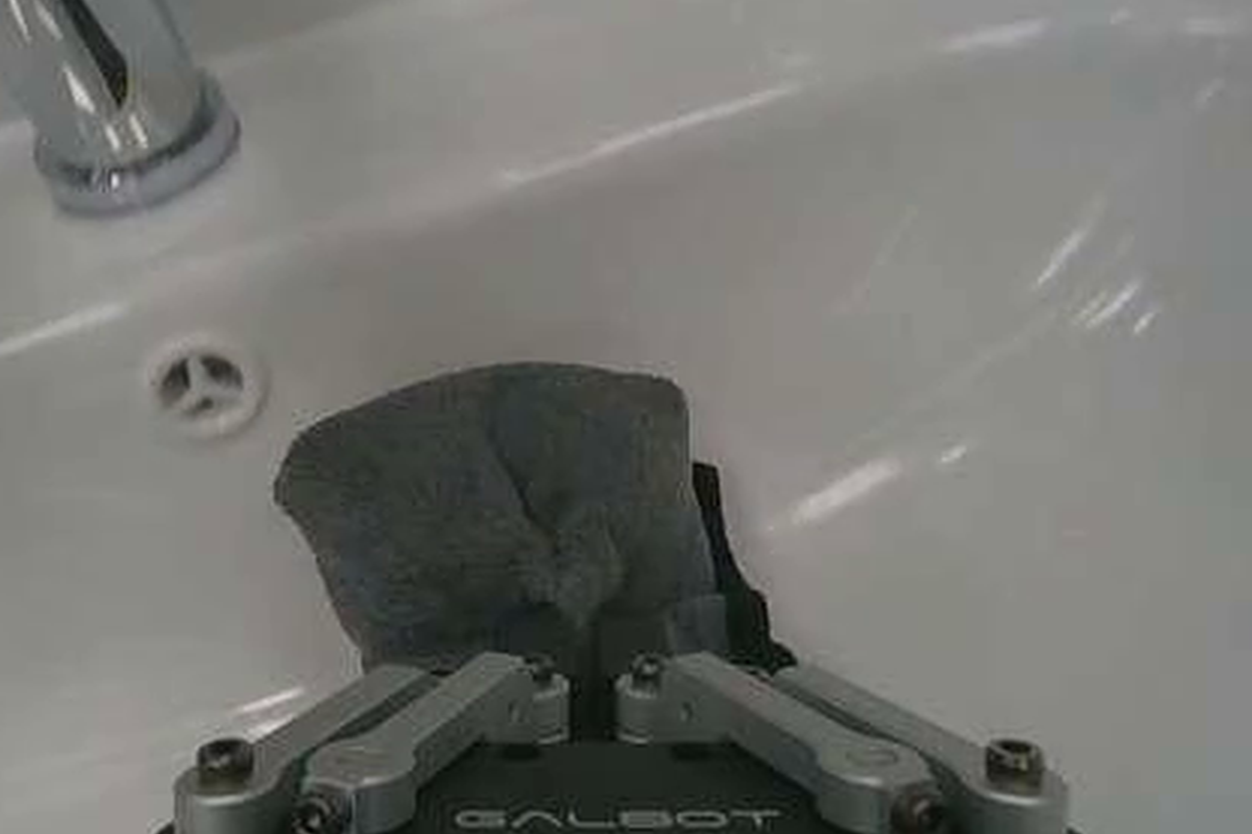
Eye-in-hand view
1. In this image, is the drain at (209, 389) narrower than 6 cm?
Yes
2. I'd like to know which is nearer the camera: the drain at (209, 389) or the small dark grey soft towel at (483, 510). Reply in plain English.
Depth-wise, of the drain at (209, 389) and the small dark grey soft towel at (483, 510), the nearer is the small dark grey soft towel.
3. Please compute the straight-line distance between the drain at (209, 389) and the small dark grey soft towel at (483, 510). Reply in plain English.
The 3D distance between the drain at (209, 389) and the small dark grey soft towel at (483, 510) comes to 77 mm.
